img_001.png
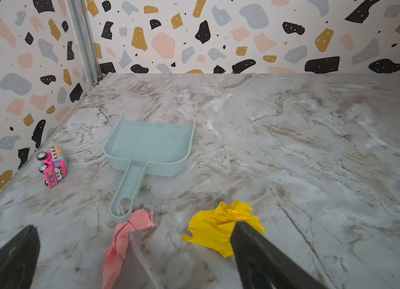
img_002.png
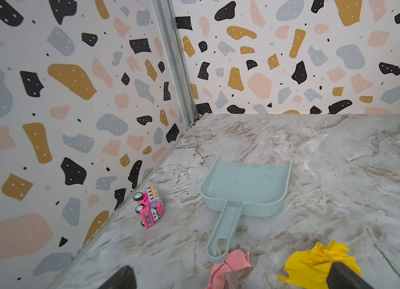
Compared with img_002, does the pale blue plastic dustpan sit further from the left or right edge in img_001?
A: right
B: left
A

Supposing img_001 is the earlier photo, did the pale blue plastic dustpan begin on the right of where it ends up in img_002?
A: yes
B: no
B

